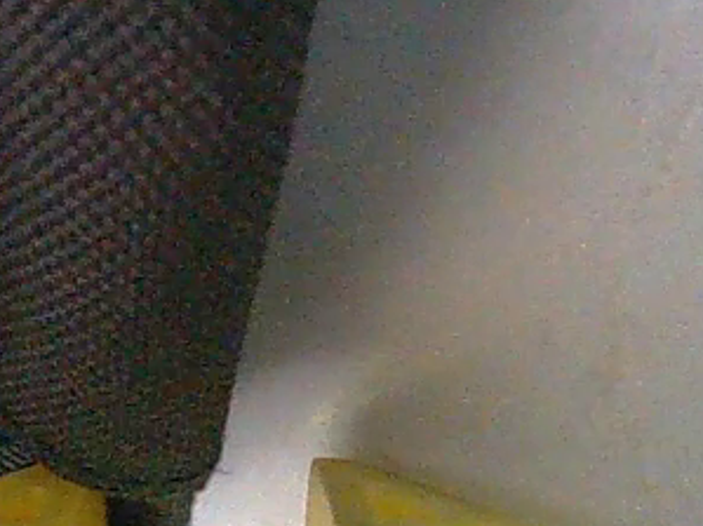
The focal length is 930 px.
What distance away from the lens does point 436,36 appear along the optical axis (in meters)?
0.071

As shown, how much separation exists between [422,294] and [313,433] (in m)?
0.023

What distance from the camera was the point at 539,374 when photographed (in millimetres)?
80

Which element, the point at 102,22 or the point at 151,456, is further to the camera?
the point at 151,456

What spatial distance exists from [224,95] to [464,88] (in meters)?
0.020

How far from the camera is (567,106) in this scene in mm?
69

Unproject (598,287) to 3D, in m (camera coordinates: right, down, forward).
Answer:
(0.018, 0.002, 0.074)

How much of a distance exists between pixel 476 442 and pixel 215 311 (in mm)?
28

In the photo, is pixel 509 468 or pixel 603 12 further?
pixel 509 468

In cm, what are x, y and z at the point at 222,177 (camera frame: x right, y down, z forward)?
(-0.9, -0.6, 6.6)

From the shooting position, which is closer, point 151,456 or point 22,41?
point 22,41

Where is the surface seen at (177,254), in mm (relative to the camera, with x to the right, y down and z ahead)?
(-13, -1, 68)

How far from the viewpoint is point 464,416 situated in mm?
87

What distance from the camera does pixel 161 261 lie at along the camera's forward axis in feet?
0.223

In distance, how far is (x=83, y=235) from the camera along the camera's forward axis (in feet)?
0.216

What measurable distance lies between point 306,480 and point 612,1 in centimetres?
6.0

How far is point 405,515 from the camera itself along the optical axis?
0.082 metres

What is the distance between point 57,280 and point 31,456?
2.6cm

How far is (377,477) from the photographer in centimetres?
8.8

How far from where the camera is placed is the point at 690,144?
66 millimetres
